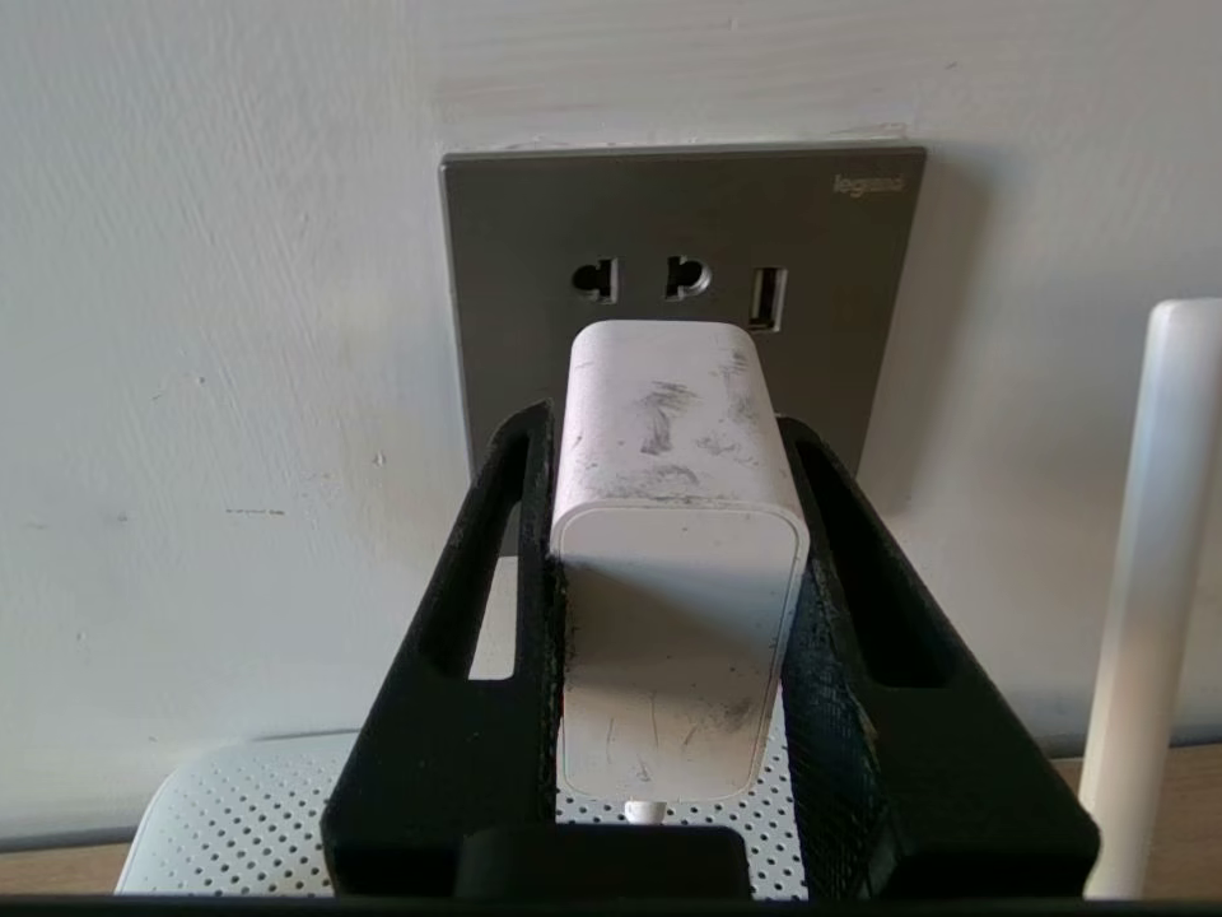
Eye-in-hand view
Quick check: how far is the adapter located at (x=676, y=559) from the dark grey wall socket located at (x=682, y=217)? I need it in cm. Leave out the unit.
8.1

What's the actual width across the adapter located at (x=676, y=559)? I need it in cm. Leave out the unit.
2.8

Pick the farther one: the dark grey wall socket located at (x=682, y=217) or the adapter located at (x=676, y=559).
dark grey wall socket

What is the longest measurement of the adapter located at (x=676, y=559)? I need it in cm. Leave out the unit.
6.9

